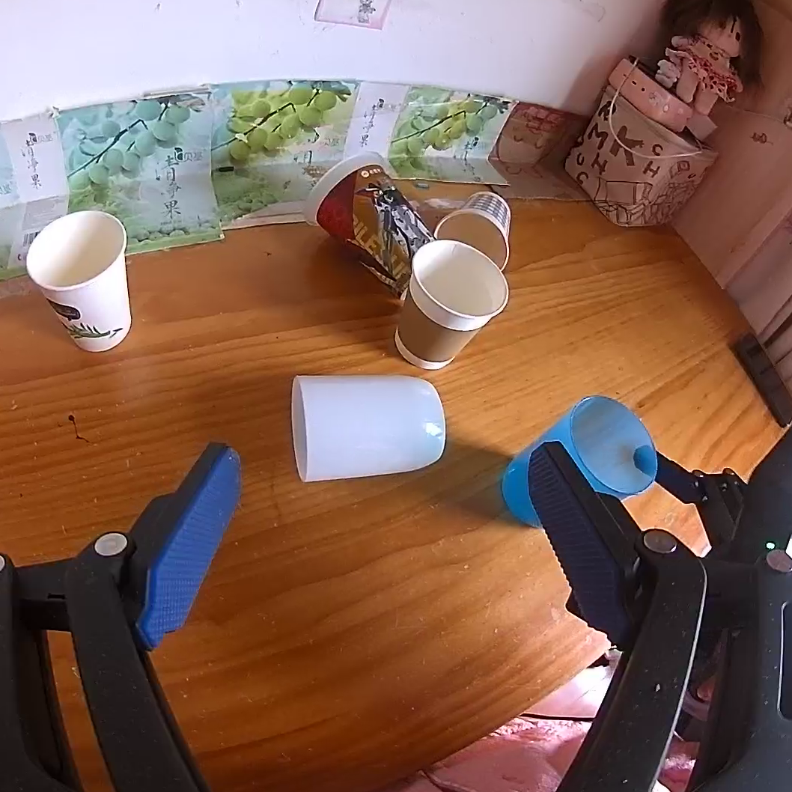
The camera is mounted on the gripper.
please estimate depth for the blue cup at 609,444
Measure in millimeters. The camera is 249 millimeters from the blue cup at 609,444.
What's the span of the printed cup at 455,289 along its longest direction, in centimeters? Around 9.8 centimeters, longest side.
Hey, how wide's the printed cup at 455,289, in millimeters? Around 60 millimeters across.
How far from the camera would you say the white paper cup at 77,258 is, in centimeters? Roughly 28.0 centimeters from the viewpoint.
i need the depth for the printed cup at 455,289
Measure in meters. Roughly 0.322 meters.
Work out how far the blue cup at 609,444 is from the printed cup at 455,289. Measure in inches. Approximately 5.9 inches.
